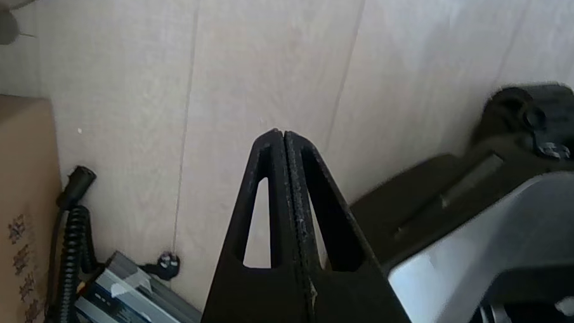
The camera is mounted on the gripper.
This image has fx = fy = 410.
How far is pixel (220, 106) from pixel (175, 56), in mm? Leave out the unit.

92

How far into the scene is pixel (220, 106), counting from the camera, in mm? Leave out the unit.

580

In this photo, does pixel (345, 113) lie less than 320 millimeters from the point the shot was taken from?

no

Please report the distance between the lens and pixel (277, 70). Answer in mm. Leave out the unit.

562

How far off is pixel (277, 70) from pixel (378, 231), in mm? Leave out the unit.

249

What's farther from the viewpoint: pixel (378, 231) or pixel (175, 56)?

pixel (175, 56)

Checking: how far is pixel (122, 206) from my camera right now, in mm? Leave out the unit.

644

